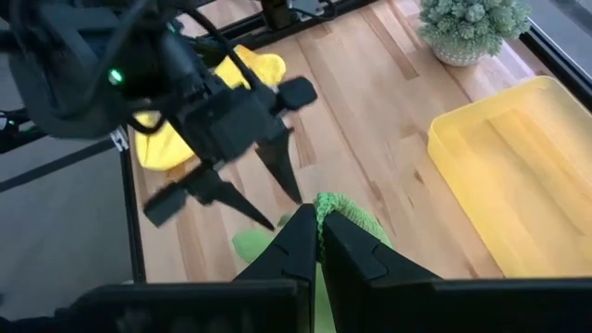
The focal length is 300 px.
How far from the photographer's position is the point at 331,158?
1.621 ft

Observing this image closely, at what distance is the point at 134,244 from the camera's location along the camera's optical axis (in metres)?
0.489

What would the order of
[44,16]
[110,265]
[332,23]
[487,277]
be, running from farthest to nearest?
1. [110,265]
2. [332,23]
3. [487,277]
4. [44,16]

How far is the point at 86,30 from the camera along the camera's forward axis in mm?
171

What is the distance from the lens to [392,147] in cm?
48.4

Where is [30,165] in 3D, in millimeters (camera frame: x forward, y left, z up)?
(1661, 1475, 6)

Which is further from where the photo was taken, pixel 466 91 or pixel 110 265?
pixel 110 265

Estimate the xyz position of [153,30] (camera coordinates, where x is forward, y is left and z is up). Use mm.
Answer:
(212, 100, 96)

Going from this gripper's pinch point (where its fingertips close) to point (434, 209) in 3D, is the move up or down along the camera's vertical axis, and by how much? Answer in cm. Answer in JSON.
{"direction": "down", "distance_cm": 4.4}

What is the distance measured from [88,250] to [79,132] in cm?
152.4

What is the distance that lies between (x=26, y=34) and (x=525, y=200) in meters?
0.554

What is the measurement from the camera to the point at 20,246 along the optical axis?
146.3 cm

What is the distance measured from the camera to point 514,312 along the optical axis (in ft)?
0.119

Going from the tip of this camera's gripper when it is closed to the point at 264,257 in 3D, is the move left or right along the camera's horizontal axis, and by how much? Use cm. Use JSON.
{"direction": "left", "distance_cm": 1.7}

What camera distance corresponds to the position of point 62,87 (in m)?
0.175

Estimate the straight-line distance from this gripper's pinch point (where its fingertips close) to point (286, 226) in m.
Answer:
0.027

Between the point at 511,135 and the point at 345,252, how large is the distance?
19.99 inches

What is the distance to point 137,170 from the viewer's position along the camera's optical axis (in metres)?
0.545

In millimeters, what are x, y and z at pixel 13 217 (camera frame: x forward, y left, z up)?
(1538, 1449, -266)

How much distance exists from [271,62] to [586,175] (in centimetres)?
52.8

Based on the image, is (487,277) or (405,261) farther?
(487,277)

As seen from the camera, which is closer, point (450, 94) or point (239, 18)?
point (450, 94)

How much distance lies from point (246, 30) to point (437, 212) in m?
0.500

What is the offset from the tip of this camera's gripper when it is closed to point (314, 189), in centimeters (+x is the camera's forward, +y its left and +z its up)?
(36.9, -2.0, -1.8)

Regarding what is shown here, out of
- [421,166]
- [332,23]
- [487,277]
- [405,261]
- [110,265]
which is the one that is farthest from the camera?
[110,265]

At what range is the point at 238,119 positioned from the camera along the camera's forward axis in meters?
0.214

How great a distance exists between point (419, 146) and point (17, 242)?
6.240 ft
